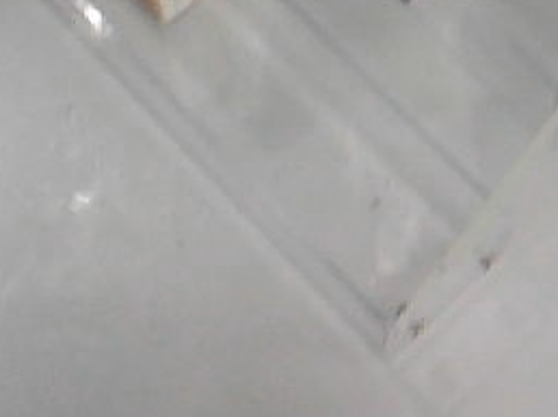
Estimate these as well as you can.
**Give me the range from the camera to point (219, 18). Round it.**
40 cm

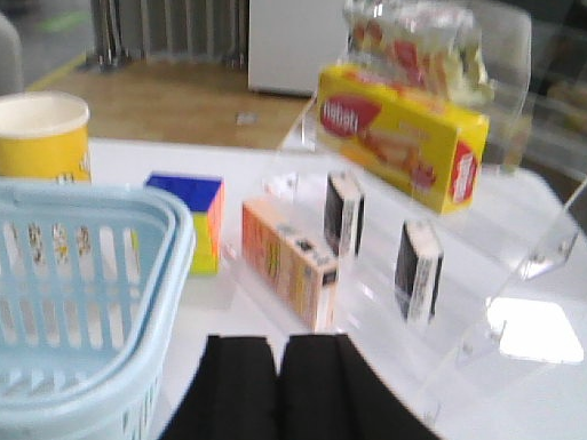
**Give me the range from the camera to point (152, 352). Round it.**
30 cm

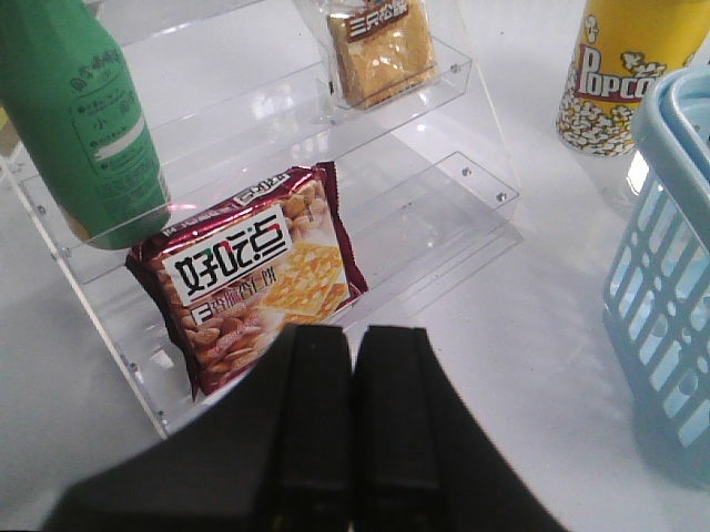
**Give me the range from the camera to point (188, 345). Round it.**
35 cm

